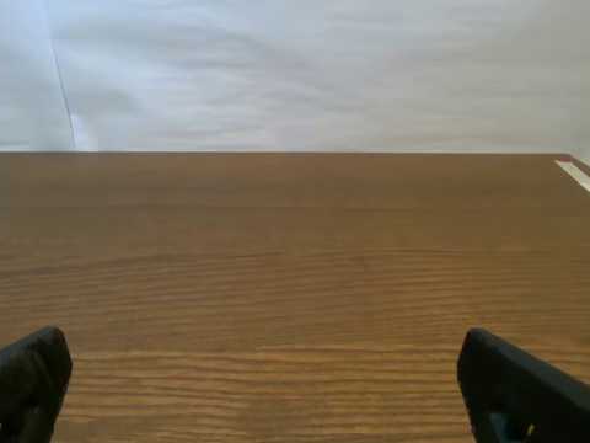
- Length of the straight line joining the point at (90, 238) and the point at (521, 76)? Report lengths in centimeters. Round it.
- 63 cm
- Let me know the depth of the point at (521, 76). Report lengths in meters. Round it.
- 0.62 m
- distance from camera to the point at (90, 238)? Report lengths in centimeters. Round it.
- 41 cm
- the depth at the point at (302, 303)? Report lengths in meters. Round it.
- 0.36 m
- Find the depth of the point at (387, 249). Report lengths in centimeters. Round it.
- 44 cm
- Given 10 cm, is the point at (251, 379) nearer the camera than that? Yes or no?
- No
